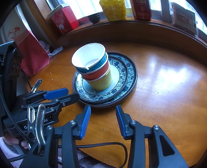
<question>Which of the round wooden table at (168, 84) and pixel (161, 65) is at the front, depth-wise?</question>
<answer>The round wooden table at (168, 84) is in front.</answer>
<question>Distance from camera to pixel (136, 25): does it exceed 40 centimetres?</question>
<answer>No</answer>
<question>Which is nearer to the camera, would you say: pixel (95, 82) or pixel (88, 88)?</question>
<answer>Going with pixel (95, 82).</answer>
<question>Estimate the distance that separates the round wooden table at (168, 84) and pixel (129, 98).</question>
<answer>Roughly 12.0 centimetres.</answer>
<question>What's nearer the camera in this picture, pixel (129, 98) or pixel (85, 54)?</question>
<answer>Pixel (85, 54) is closest.</answer>
